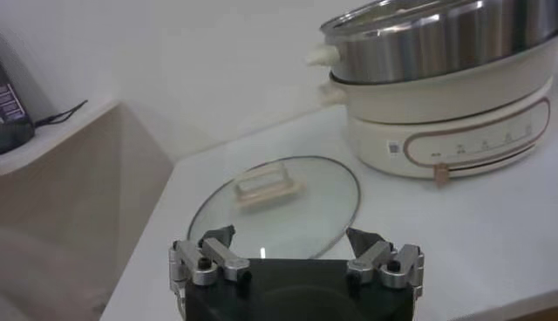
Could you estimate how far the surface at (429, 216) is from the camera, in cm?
34 cm
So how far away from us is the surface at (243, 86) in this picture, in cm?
72 cm
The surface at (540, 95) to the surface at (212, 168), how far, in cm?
58 cm
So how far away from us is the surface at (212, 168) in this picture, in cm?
67 cm
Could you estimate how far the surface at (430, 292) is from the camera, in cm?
27 cm
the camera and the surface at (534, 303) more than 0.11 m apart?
yep
